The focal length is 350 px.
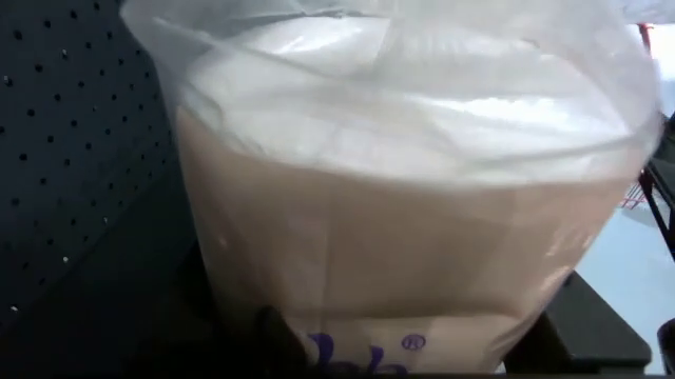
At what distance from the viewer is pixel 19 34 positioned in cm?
26.6
